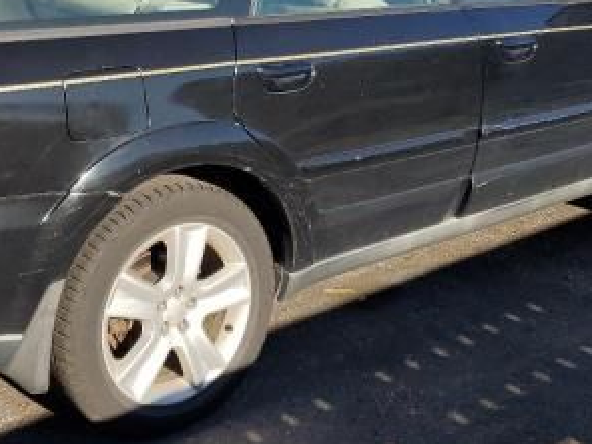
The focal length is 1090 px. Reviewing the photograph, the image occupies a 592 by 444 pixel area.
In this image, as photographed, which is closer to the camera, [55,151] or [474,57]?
[55,151]

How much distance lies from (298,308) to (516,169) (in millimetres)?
971

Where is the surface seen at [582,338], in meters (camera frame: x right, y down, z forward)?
(1.03, 0.41, 4.11)

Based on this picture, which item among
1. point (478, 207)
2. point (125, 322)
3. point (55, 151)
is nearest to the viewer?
point (55, 151)

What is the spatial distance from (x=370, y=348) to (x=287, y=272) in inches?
21.3

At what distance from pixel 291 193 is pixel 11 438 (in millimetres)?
1110

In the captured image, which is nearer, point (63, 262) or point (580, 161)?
point (63, 262)

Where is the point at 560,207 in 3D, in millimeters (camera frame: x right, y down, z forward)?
(1279, -76, 5476)

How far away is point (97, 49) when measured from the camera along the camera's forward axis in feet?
9.44

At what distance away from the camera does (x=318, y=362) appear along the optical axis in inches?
149

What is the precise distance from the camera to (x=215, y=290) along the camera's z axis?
3.31 metres

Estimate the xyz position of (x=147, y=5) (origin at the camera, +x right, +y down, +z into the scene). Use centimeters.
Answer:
(-43, -63, 311)

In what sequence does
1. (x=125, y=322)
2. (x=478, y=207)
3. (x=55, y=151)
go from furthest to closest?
(x=478, y=207), (x=125, y=322), (x=55, y=151)

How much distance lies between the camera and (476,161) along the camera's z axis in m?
3.98

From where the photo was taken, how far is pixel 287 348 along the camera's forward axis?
3.88m

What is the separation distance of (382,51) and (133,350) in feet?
4.07

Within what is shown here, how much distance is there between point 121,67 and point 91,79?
106 mm

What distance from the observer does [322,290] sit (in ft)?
14.4

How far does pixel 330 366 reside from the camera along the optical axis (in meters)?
3.76

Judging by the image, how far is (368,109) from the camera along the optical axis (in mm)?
3523

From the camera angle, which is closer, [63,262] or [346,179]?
[63,262]

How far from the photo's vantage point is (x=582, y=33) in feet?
14.1

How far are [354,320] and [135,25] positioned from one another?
1.59m
